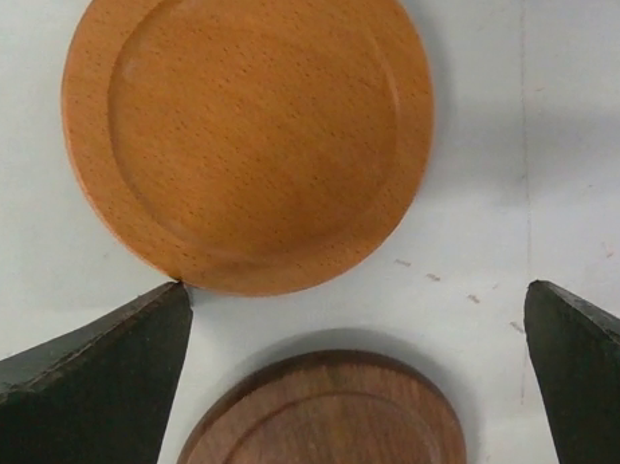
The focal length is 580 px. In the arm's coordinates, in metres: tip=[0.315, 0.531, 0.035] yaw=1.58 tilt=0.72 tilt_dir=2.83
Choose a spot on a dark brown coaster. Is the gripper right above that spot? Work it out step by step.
Dark brown coaster: pixel (321, 451)
Spot straight below the gripper: (343, 276)
Error right in the picture ≈ -0.006 m
Error up in the picture ≈ -0.053 m
Picture right, in the arm's axes = (cos(yaw), sin(yaw)) = (cos(1.58), sin(1.58)) = (-0.009, 1.000)
Picture up, in the arm's axes = (-sin(yaw), cos(yaw)) = (-1.000, -0.009)
Move = error right × picture right + error up × picture up = -0.006 × (-0.009, 1.000) + (-0.053) × (-1.000, -0.009) = (0.053, -0.006) m
Goal = tip + move = (0.315, 0.531) + (0.053, -0.006) = (0.368, 0.525) m
Length of the move = √(0.053² + (-0.006)²) = 0.053 m
Lined up (within 0.02 m)? 0.053 ≥ 0.02, so no
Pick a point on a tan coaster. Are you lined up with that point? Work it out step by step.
Tan coaster: pixel (246, 102)
Spot straight below the gripper: (343, 276)
Error right in the picture ≈ -0.026 m
Error up in the picture ≈ 0.047 m
Picture right, in the arm's axes = (cos(yaw), sin(yaw)) = (cos(1.58), sin(1.58)) = (-0.009, 1.000)
Picture up, in the arm's axes = (-sin(yaw), cos(yaw)) = (-1.000, -0.009)
Move = error right × picture right + error up × picture up = -0.026 × (-0.009, 1.000) + 0.047 × (-1.000, -0.009) = (-0.047, -0.026) m
Goal = tip + move = (0.315, 0.531) + (-0.047, -0.026) = (0.268, 0.505) m
Length of the move = √((-0.047)² + (-0.026)²) = 0.054 m
Lined up (within 0.02 m)? 0.054 ≥ 0.02, so no
